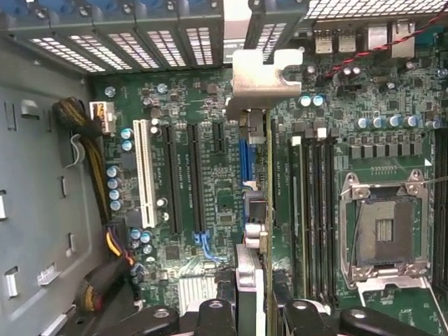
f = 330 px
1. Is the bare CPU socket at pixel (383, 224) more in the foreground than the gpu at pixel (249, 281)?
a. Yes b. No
b
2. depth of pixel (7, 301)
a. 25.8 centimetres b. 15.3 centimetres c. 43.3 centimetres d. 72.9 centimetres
b
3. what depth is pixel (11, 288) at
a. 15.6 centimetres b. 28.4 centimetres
a
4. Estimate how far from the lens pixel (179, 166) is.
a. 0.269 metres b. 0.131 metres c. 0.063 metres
a
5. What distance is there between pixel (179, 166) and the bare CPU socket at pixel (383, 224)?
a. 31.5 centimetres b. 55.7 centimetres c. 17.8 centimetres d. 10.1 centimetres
c
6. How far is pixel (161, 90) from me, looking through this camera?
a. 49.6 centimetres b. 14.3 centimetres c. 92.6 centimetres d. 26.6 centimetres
d
